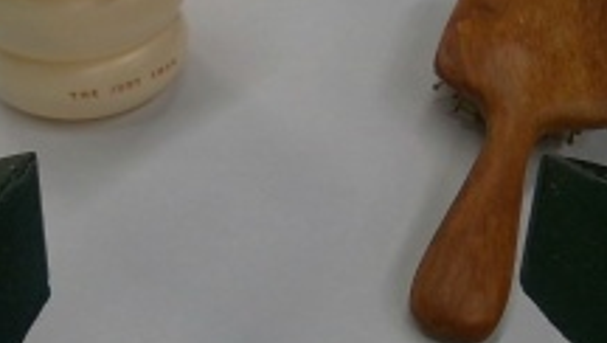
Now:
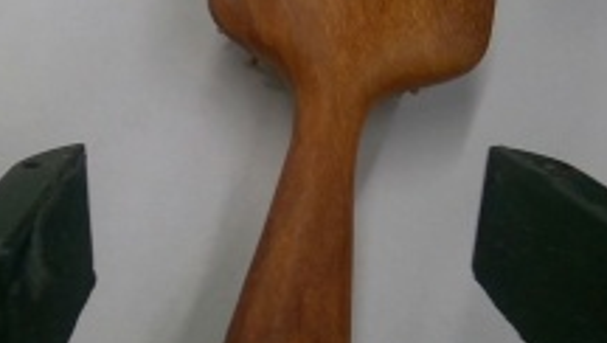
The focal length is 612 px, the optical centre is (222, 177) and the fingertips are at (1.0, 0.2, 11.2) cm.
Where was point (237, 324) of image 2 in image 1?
[444, 226]
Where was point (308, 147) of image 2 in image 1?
[496, 144]
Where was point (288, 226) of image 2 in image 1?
[480, 183]
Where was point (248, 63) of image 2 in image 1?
[450, 112]
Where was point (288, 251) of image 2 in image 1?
[479, 195]
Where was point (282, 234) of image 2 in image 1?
[476, 186]
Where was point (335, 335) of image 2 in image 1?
[507, 243]
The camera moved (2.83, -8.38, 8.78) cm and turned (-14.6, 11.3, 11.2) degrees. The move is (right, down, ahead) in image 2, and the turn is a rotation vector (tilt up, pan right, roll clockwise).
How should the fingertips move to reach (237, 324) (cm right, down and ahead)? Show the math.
In image 1: (444, 226)
Lens distortion: small
Without the rotation = (444, 226) rotated by (14.6, -11.3, -11.2) degrees = (308, 39)
Disparity in y = 39 - 324 = -285 px
Pixels from centre = 39 - 177 = -138 px
Depth = (focal length * move down - pixels from centre * move ahead) / disparity = (612 * (-8.38) - (-138) * 8.78) / (-285) = (-5128.56 - (-1211.64)) / (-285) = -3916.92 / (-285) = 13.7 cm
Right of the camera = (x - centre x) * depth / focal length = (237 - 222) * 13.7 / 612 = 0.3 cm
Down from the camera = (y - centre y) * depth / focal length = (324 - 177) * 13.7 / 612 = 3.3 cm
Offset = (right, down, depth) - fingertips = (0.3, 3.3, 13.7) - (1.0, 0.2, 11.2) = (-0.7, 3.1, 2.5) cm
Would the fingertips close on that exact spot? no
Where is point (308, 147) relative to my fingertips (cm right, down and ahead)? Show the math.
In image 1: (496, 144)
Lens distortion: small
Without the rotation = (496, 144) rotated by (14.6, -11.3, -11.2) degrees = (346, -52)
Disparity in y = -52 - 147 = -199 px
Pixels from centre = -52 - 177 = -229 px
Depth = (focal length * move down - pixels from centre * move ahead) / disparity = (612 * (-8.38) - (-229) * 8.78) / (-199) = (-5128.56 - (-2010.62)) / (-199) = -3117.94 / (-199) = 15.7 cm
Right of the camera = (x - centre x) * depth / focal length = (308 - 222) * 15.7 / 612 = 2.2 cm
Down from the camera = (y - centre y) * depth / focal length = (147 - 177) * 15.7 / 612 = -0.8 cm
Offset = (right, down, depth) - fingertips = (2.2, -0.8, 15.7) - (1.0, 0.2, 11.2) = (1.2, -1.0, 4.5) cm
Would the fingertips close on that exact spot? no
